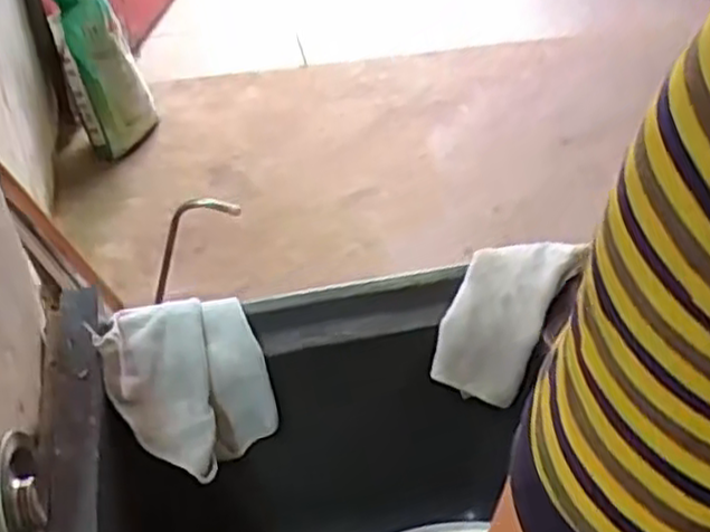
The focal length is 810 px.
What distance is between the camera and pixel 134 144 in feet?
6.37

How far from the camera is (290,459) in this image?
0.73m

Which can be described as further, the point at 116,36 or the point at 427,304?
the point at 116,36

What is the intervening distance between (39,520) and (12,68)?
1.23 m

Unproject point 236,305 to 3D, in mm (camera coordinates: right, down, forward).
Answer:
(-98, 33, 666)

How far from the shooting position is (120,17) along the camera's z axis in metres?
1.68

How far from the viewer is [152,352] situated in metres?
0.64

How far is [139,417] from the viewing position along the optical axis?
0.62 m

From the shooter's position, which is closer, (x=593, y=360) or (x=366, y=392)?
(x=593, y=360)

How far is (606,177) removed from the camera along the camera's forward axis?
2.13 m

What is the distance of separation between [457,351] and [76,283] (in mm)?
545

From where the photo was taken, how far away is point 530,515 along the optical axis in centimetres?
31.6

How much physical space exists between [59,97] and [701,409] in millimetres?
1799

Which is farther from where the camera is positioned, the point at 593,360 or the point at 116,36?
the point at 116,36

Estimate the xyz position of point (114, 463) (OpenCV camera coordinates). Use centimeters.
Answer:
(-19.8, 16.3, 66.5)

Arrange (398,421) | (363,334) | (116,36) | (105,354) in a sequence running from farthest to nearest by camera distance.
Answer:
(116,36) → (398,421) → (363,334) → (105,354)

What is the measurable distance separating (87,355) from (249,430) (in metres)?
0.16

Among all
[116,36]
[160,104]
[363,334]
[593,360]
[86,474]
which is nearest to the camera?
[593,360]

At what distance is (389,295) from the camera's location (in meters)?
0.69

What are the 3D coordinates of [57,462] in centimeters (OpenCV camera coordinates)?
(-19.0, 12.5, 51.6)

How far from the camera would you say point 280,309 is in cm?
68.7

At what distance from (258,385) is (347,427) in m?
0.11

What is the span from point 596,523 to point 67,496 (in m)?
0.35
